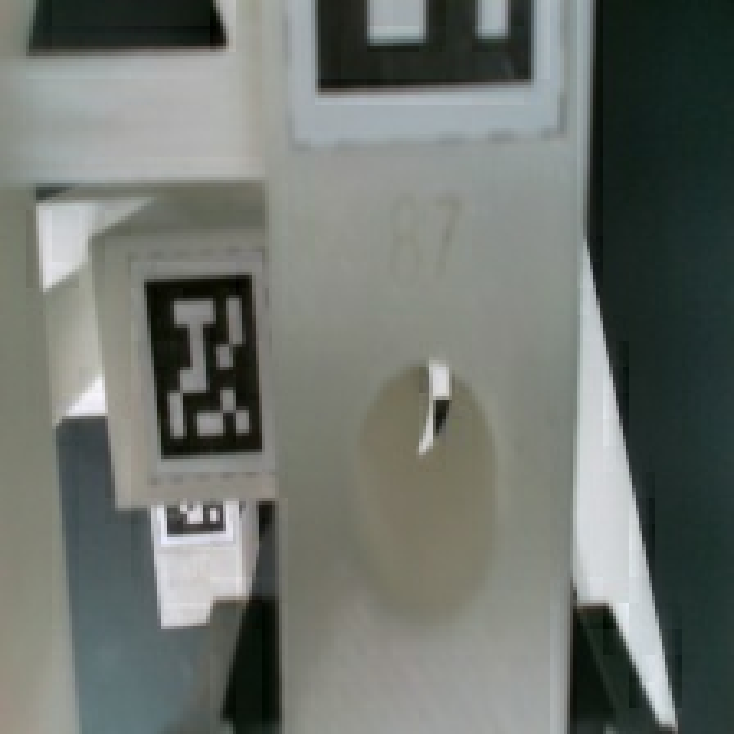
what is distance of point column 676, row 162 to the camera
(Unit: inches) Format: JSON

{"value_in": 7.3}

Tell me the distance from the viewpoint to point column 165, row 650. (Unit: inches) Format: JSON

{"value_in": 8.8}

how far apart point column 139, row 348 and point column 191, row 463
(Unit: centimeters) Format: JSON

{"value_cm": 1.6}

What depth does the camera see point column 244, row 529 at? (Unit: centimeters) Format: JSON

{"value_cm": 18.6}

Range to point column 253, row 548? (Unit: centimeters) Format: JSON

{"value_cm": 19.6}

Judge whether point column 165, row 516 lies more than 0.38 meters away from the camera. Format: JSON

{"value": false}

